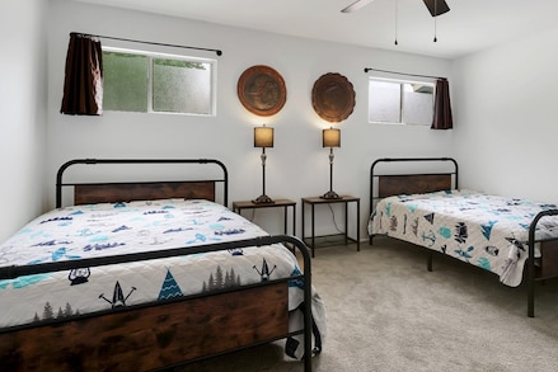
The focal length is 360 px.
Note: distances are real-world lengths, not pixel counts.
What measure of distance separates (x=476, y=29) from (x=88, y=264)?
4.24 meters

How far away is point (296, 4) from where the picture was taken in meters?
3.28

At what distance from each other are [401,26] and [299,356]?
3394 millimetres

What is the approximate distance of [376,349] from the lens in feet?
7.25

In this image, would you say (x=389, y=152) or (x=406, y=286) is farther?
(x=389, y=152)

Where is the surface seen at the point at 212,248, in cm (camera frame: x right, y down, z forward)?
(-28, 27, 164)

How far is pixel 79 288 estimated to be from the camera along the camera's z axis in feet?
5.27

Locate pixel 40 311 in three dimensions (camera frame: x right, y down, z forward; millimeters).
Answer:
(-920, 484, 1549)

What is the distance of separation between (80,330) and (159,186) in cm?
232

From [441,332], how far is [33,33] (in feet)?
12.6

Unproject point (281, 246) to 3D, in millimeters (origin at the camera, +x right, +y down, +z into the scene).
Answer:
(25, 337, 2055)

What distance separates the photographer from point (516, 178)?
4209 millimetres

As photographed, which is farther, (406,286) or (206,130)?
(206,130)

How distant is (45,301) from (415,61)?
4899 mm

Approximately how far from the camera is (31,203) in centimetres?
317

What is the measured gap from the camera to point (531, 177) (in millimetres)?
4006

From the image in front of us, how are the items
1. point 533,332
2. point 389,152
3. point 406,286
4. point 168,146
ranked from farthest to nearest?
point 389,152, point 168,146, point 406,286, point 533,332

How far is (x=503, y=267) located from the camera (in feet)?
8.65

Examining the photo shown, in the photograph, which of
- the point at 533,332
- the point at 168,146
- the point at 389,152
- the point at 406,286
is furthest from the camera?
the point at 389,152

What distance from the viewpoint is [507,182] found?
433cm

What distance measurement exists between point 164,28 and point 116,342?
3.18m

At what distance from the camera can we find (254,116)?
4.15 meters

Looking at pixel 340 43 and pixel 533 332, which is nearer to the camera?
pixel 533 332
